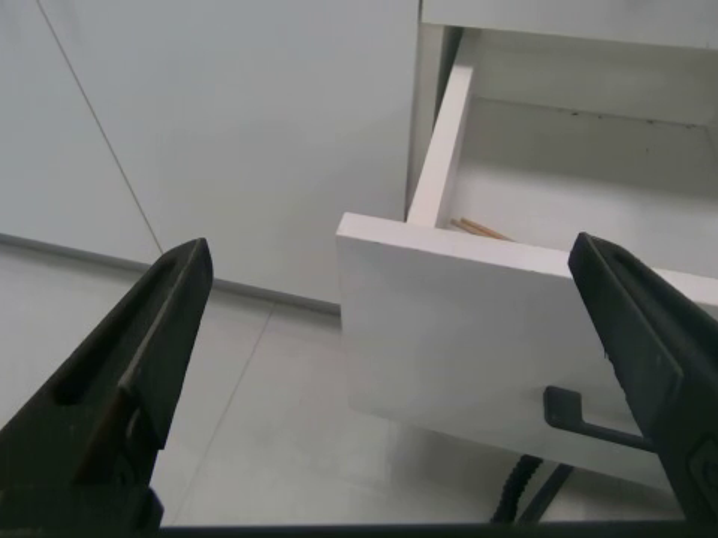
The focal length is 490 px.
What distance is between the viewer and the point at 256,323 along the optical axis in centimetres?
81.4

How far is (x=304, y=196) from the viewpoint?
1.929 ft

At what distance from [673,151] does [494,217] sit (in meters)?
0.26

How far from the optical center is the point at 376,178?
21.45 inches

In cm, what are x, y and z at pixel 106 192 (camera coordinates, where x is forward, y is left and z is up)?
(67.0, 35.0, 10.6)

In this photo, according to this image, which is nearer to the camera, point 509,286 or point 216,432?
point 509,286

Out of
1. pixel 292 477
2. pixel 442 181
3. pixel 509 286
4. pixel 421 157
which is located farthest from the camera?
pixel 292 477

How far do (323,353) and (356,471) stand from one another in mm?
189

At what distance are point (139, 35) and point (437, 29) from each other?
0.29 meters

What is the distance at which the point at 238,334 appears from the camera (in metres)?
0.81

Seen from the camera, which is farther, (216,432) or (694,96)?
(216,432)

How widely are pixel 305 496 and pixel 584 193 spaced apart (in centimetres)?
50.4

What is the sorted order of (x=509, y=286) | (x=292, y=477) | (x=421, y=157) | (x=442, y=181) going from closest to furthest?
(x=509, y=286)
(x=442, y=181)
(x=421, y=157)
(x=292, y=477)

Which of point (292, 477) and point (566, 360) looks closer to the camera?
point (566, 360)

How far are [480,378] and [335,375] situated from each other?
44.8 cm

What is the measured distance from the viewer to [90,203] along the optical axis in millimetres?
697

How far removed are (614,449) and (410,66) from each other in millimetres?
354

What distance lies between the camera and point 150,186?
25.14 inches

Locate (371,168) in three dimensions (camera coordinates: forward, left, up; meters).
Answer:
(0.536, -0.011, 0.109)

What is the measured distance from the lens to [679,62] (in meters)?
0.57

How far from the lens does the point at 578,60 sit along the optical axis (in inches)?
23.27

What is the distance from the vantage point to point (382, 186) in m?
0.55

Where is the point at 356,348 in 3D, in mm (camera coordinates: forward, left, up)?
(335, 4, -55)
